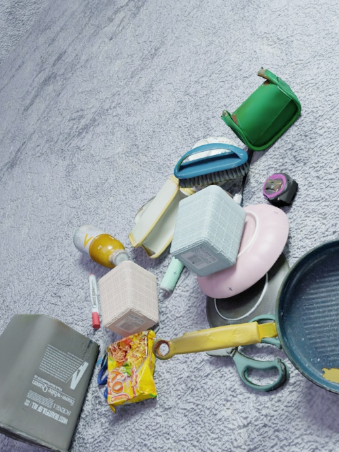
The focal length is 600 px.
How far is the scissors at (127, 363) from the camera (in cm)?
113.8
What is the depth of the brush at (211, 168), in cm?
111.7
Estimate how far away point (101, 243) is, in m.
1.283
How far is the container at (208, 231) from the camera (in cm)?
97.0
